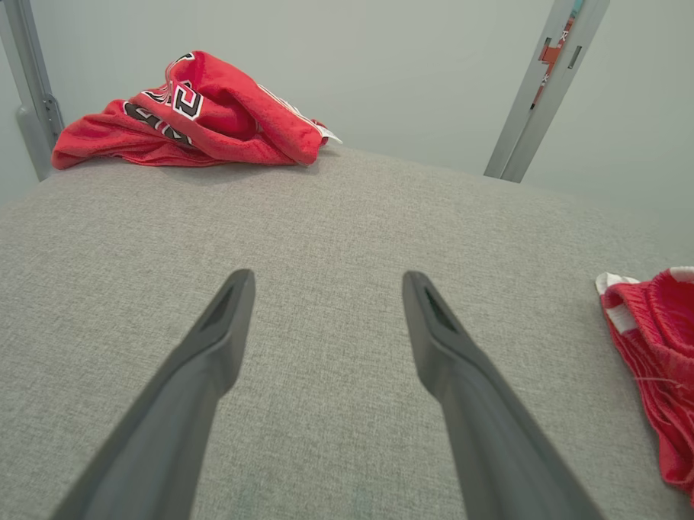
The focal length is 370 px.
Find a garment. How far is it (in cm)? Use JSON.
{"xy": [210, 119], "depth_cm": 31.3}
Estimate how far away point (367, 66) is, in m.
0.67
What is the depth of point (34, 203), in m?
0.30
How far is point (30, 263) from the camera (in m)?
0.24
